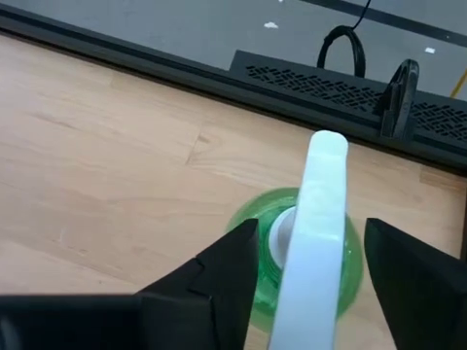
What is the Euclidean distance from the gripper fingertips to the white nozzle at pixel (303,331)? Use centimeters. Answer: 4.4 cm
